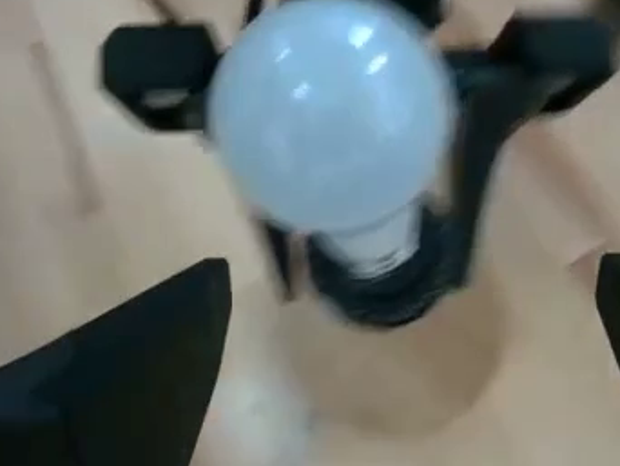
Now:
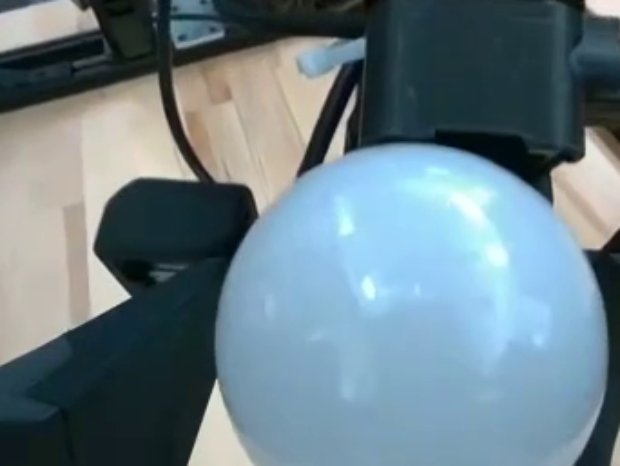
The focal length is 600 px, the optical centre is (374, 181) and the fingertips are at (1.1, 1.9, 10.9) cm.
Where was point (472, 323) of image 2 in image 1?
[363, 110]
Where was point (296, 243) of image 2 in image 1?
[253, 72]
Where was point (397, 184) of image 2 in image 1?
[316, 25]
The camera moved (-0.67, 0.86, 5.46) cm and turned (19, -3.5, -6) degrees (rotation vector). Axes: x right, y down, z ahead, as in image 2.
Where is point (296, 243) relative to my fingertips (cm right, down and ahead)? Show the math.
In image 1: (253, 72)
Lens distortion: small, but the shift is too small to rely on once the turn is undone
Estimated depth ~ 9.0 cm
Right of the camera = (x - centre x) * depth / focal length = (296 - 374) * 9.0 / 600 = -1.2 cm
Down from the camera = (y - centre y) * depth / focal length = (243 - 181) * 9.0 / 600 = 0.9 cm
Offset = (right, down, depth) - fingertips = (-1.2, 0.9, 9.0) - (1.1, 1.9, 10.9) = (-2.3, -1.0, -1.9) cm
If I closed now, would that point be between the fingertips? maybe
